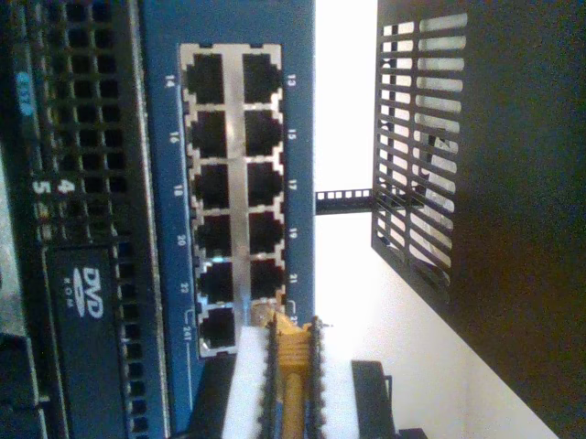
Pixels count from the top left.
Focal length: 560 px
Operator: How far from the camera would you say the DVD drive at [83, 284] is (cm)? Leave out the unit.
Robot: 14.0
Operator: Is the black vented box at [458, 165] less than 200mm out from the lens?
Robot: No
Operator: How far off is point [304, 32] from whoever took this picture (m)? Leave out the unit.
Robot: 0.144
